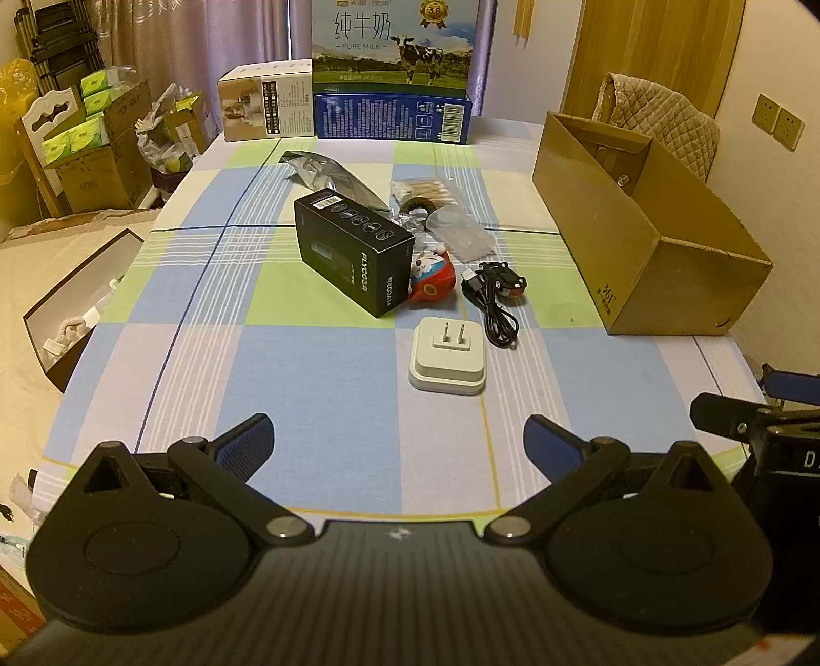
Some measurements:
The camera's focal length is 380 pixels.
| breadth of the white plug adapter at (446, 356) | 62 mm |
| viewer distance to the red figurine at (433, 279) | 359 mm |
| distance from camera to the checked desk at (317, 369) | 330 mm |
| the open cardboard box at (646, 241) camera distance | 295 mm |
